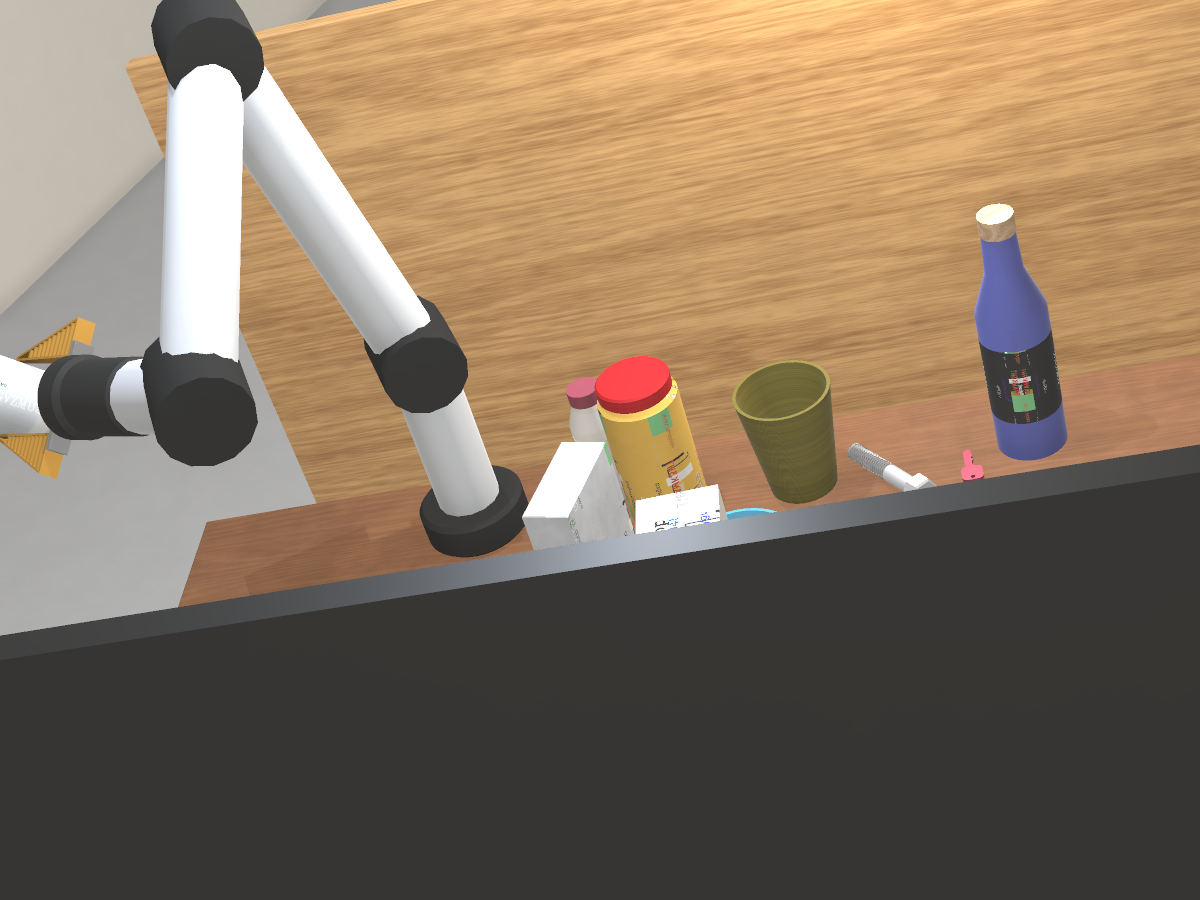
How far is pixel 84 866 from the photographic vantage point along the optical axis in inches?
45.22

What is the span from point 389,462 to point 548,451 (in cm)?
18.1

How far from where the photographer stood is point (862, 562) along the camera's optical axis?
38.38 inches

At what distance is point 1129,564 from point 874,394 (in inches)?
48.52

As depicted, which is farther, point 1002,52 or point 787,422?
point 1002,52

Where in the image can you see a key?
(971, 468)

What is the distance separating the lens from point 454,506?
1826 millimetres

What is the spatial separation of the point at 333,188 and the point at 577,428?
1.048ft

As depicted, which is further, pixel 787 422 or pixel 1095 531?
pixel 787 422

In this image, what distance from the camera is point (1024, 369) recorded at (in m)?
1.687

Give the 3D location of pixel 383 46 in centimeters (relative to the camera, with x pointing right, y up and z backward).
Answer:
(-21.0, 39.1, -197.6)

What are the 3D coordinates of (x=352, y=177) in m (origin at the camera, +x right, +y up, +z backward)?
(-0.251, 0.276, -2.068)

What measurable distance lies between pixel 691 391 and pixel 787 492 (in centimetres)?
44.8

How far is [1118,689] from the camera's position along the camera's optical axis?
1.015 m

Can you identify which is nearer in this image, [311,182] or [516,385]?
[311,182]

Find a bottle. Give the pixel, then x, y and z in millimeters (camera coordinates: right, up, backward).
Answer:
(1016, 345), at (341, 86, -1673)

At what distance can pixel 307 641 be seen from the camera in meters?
1.030

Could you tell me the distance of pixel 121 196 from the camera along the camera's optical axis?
4.369 meters

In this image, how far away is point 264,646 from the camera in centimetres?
103.4
